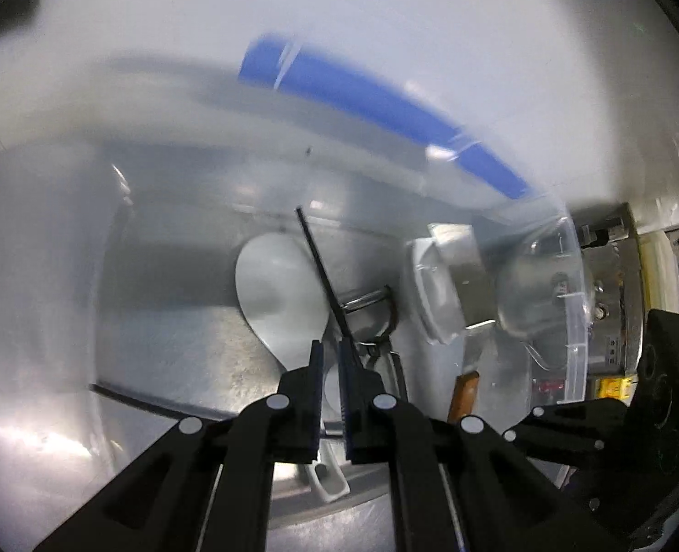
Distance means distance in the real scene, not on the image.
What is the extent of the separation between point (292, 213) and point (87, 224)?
0.15 m

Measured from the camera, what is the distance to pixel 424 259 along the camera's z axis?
8.66 inches

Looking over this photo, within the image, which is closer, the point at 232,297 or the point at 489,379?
the point at 232,297

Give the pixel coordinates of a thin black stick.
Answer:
(320, 270)

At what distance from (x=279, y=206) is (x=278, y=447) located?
0.17 metres

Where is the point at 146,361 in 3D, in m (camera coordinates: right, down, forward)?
(-0.118, 0.052, 0.138)

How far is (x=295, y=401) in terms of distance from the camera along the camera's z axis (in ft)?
0.29

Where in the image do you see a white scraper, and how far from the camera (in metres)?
(435, 292), 0.218 metres

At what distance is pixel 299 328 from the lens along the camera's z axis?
0.19 meters

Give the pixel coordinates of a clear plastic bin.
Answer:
[577,306]

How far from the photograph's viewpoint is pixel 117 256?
13.8 cm

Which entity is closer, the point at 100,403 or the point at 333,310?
the point at 100,403

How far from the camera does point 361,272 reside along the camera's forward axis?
0.23m

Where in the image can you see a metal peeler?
(375, 315)

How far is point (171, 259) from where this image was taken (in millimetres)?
158

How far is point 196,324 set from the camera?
160mm

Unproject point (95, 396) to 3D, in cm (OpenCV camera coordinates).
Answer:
(-15.2, 7.5, 11.4)

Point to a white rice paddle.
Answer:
(279, 292)

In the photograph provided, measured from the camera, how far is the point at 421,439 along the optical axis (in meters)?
0.07

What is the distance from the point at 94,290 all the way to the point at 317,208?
0.579 ft

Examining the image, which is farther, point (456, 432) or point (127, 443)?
point (127, 443)

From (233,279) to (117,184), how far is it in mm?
110
